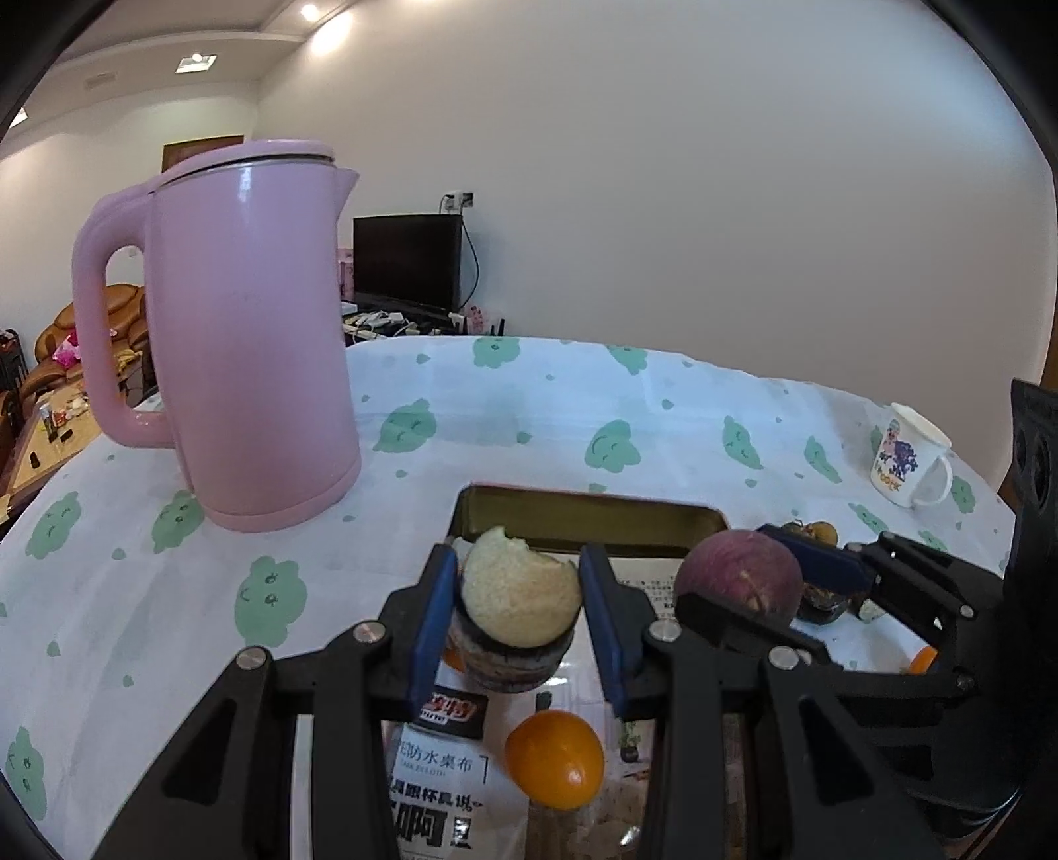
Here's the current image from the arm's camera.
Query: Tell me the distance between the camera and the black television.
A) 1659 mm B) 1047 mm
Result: A
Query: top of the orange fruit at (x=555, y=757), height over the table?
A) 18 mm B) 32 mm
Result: B
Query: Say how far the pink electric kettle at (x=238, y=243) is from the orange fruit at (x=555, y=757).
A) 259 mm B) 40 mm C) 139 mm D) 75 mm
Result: A
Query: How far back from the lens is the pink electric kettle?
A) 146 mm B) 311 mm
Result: A
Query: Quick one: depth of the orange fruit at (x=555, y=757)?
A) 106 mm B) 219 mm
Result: A
